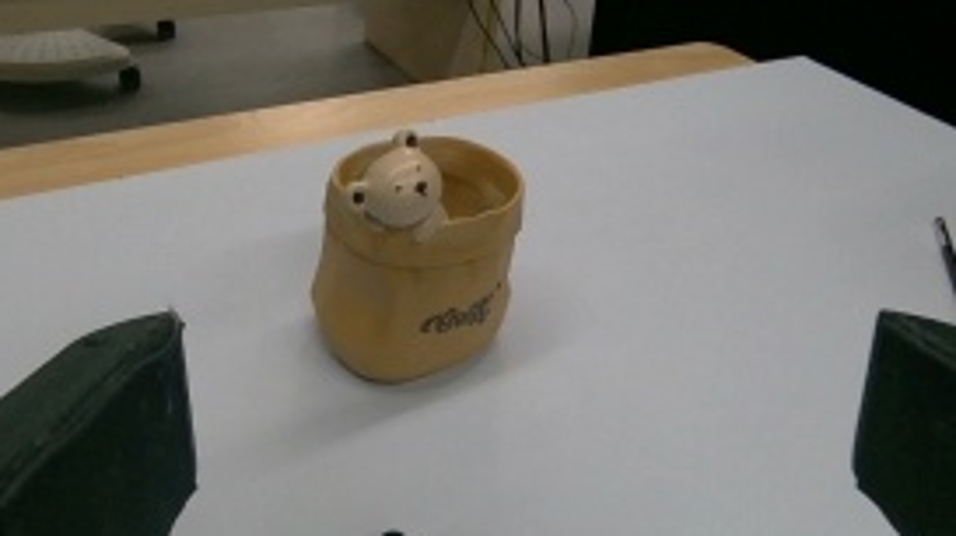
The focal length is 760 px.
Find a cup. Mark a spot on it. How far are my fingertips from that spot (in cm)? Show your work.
Where the fingertips would meet: at (510, 351), depth ≈ 11.4 cm
Cup: at (418, 282), depth ≈ 28.7 cm
Forward = object depth − fingertip depth = 28.7 − 11.4 = 17.3 cm
Right of the fingertips ≈ -2.0 cm
Down from the fingertips ≈ -1.5 cm
Distance = √(forward² + right² + down²) = √(17.3² + (-2.0)² + (-1.5)²) = 17.5 cm
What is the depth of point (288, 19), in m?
2.357
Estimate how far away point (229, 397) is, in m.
0.305
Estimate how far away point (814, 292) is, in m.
0.403
